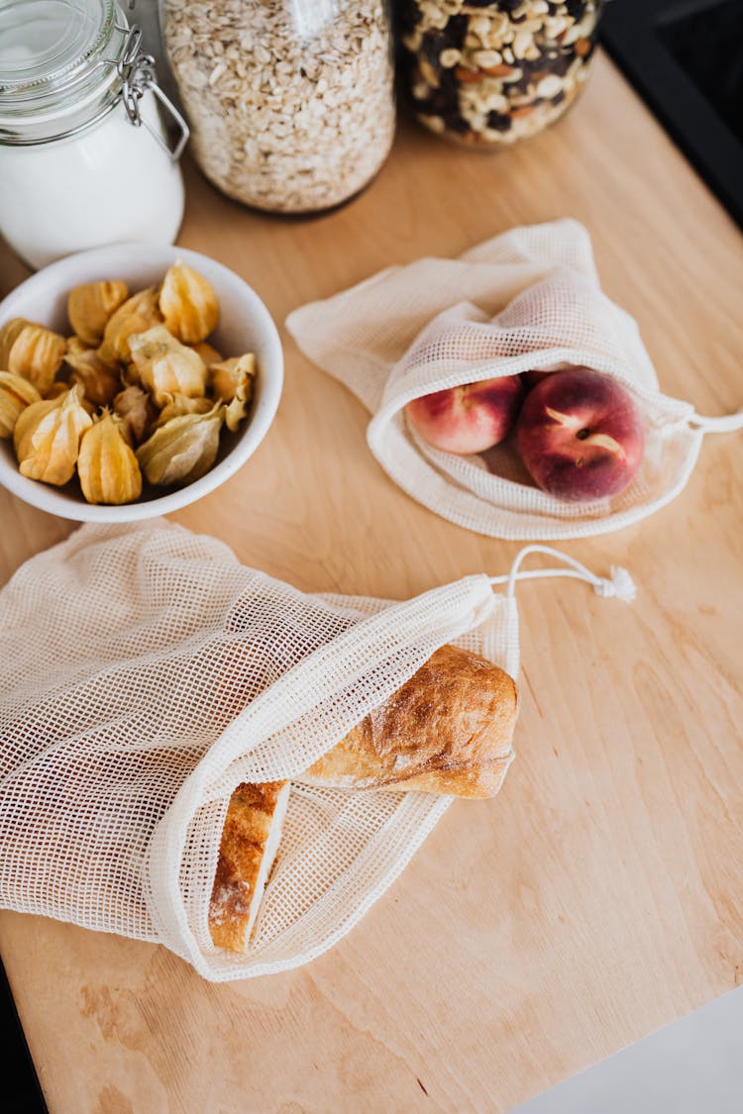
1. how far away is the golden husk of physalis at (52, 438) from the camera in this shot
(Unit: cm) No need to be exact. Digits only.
69
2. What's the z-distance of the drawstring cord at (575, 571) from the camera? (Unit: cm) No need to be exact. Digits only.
73
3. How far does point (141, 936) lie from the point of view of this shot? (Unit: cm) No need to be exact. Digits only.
65
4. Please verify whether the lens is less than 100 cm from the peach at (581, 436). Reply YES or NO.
YES
